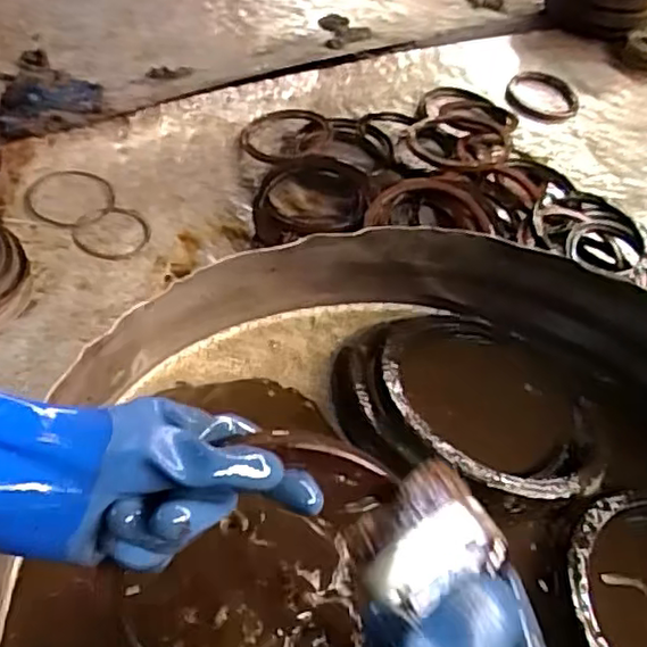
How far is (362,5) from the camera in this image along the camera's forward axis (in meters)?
1.444

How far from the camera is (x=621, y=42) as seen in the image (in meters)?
1.447

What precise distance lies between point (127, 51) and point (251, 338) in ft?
2.940

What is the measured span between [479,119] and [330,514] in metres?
0.889

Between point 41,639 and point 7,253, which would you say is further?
point 7,253

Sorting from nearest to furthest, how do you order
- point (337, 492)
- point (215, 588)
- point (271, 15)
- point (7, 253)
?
1. point (215, 588)
2. point (337, 492)
3. point (7, 253)
4. point (271, 15)

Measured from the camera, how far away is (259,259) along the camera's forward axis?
0.542 metres

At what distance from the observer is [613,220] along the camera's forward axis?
1066 mm

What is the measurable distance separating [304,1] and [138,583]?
4.211 ft

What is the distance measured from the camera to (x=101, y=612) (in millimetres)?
435

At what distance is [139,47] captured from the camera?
128.5 cm

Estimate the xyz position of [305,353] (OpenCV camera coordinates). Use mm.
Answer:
(-15, 24, 581)

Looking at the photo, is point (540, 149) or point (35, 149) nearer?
point (35, 149)

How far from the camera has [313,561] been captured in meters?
0.472

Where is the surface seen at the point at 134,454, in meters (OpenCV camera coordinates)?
(-0.087, 0.060, 0.326)

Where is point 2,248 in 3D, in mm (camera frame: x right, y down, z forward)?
(-399, -93, 883)

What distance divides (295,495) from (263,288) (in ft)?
0.784

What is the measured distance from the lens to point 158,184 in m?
1.067

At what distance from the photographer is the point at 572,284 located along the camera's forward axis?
561mm

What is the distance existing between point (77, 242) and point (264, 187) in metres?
0.282

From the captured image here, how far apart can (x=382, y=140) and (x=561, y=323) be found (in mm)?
653

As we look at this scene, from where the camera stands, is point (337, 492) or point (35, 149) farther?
point (35, 149)

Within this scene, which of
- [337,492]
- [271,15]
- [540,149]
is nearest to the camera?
[337,492]
